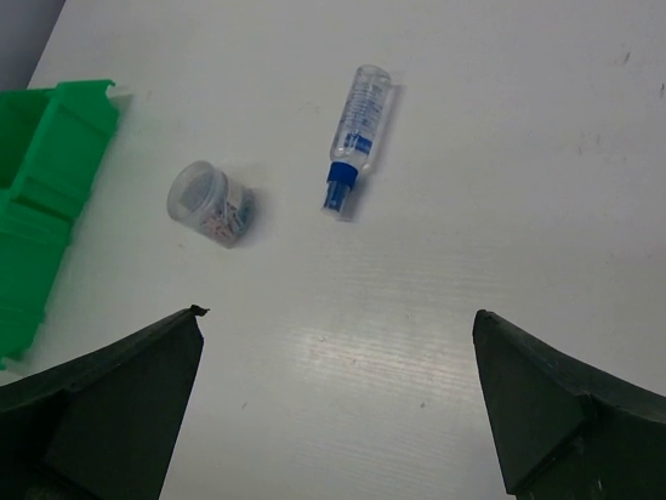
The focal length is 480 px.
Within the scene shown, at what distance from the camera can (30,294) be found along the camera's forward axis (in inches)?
20.67

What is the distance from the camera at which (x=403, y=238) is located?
0.362 m

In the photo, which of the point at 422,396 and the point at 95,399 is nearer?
the point at 95,399

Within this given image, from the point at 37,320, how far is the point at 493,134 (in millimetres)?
507

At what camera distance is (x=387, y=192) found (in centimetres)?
38.3

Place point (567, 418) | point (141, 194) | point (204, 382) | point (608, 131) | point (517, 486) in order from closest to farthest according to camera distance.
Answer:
1. point (567, 418)
2. point (517, 486)
3. point (608, 131)
4. point (204, 382)
5. point (141, 194)

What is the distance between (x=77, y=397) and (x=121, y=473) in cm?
2.7

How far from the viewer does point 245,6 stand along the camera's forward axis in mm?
561

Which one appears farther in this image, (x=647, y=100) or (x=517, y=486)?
(x=647, y=100)

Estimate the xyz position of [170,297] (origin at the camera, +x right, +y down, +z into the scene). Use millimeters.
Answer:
(-154, 46, 456)

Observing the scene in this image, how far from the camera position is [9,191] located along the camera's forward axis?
50.1 cm

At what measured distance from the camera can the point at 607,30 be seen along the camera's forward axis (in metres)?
0.342

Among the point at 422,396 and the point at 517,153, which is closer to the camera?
the point at 422,396

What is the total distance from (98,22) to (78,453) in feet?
2.609

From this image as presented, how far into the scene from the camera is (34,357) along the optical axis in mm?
521

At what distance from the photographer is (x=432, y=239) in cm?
35.1

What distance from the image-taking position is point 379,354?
1.115 ft

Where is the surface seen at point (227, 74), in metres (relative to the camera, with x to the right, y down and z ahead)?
(-0.116, -0.193, 0.533)

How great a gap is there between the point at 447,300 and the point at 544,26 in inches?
9.11

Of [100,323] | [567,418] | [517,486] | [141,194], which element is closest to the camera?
[567,418]

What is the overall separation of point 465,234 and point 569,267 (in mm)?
74

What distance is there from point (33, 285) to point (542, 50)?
551 mm

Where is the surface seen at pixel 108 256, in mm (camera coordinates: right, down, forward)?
(-242, 7, 521)
